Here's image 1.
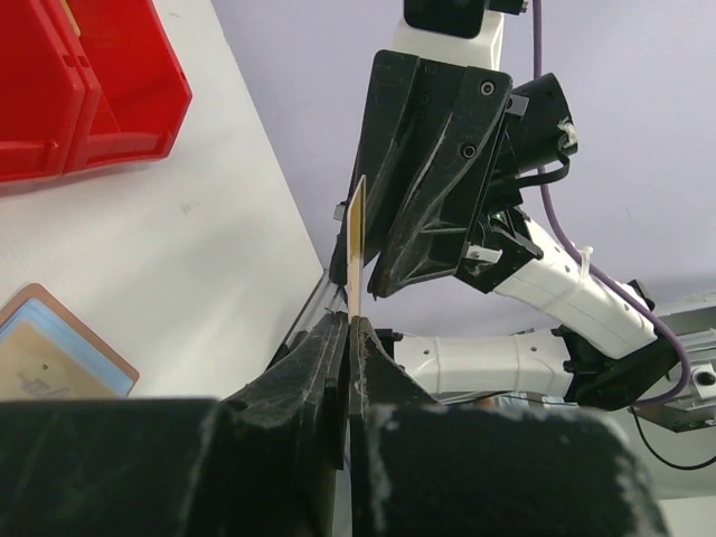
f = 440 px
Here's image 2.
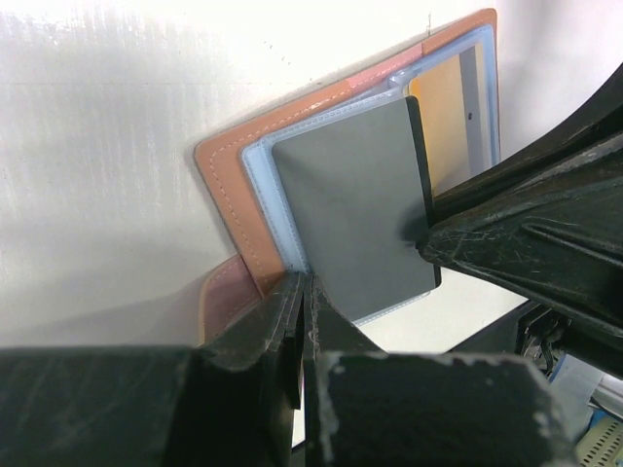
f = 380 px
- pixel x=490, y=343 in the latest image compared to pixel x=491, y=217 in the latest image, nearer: pixel x=491, y=217 in the latest image
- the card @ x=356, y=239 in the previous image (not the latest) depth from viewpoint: 14.8 cm
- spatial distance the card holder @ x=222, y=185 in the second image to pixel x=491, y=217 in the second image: 9.4 cm
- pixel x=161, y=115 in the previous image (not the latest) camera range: 37.8 cm
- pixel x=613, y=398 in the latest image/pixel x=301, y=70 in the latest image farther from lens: pixel x=613, y=398 in the latest image
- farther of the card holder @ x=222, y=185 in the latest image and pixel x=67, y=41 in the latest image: the card holder @ x=222, y=185 in the latest image
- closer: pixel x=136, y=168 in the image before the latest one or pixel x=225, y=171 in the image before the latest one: pixel x=136, y=168 in the image before the latest one
